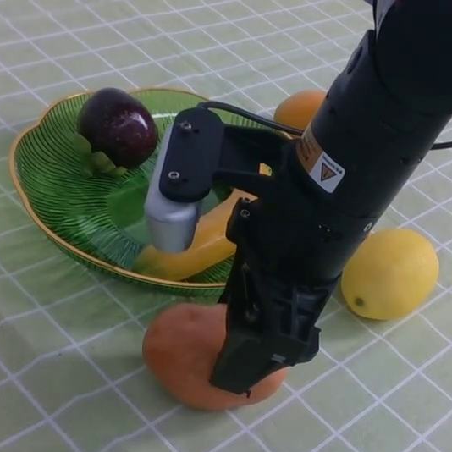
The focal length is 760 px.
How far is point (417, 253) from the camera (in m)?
0.575
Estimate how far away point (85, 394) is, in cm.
49.3
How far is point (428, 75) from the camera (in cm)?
33.0
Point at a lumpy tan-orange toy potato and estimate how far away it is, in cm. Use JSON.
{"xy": [184, 335], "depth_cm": 47.1}
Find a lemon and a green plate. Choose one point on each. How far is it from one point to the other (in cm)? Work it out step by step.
Lemon: pixel (391, 269), depth: about 56.7 cm
Green plate: pixel (86, 208), depth: about 59.2 cm
Difference across the image: about 23.7 cm
Depth difference = 59.2 - 56.7 = 2.5 cm
Straight-line distance = sqrt(difference across the image^2 + depth difference^2) = sqrt(23.7^2 + 2.5^2) = 23.8 cm
